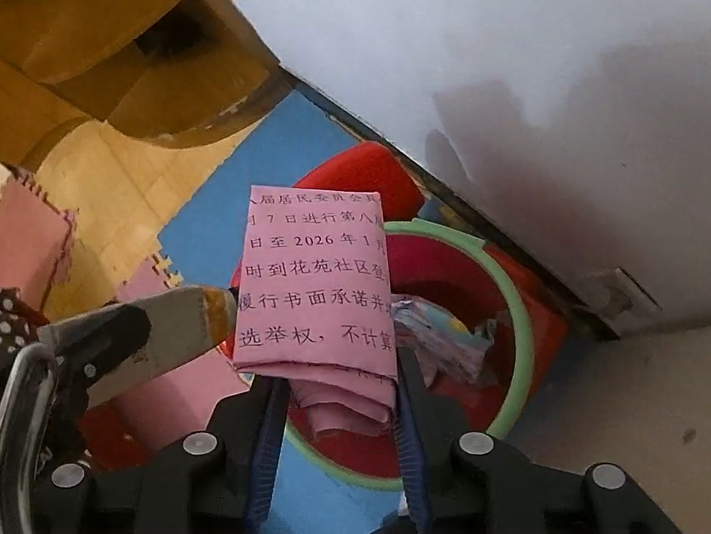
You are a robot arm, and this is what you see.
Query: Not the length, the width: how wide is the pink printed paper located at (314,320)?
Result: roughly 39 millimetres
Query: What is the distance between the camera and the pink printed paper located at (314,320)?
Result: roughly 109 millimetres
